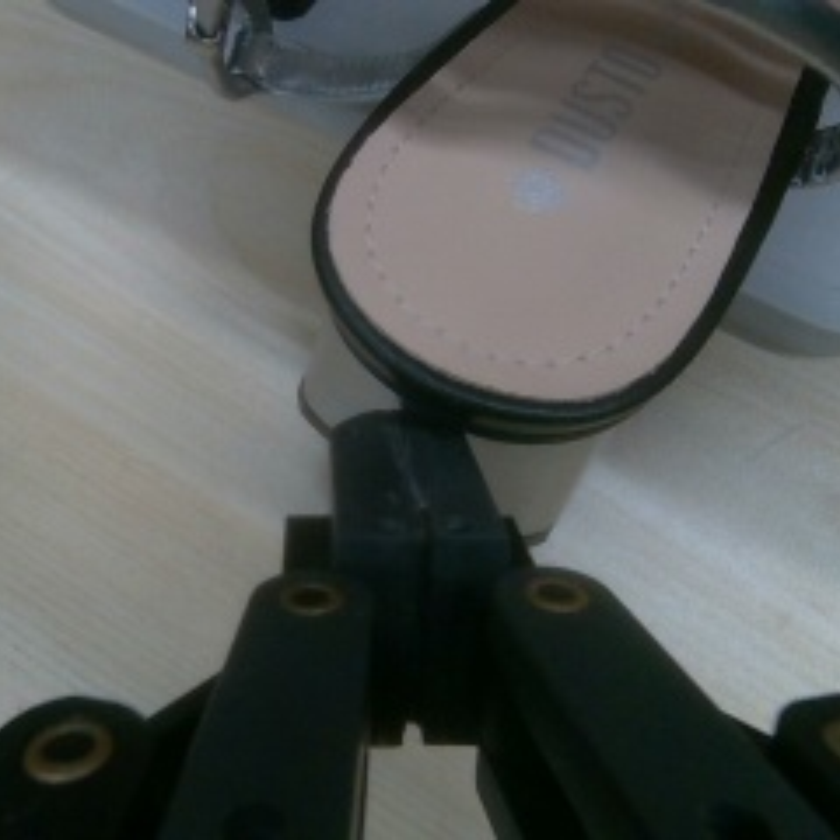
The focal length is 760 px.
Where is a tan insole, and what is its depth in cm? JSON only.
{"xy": [547, 194], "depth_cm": 10.2}
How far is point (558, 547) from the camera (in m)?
0.159
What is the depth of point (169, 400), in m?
0.173
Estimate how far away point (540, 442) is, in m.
0.094
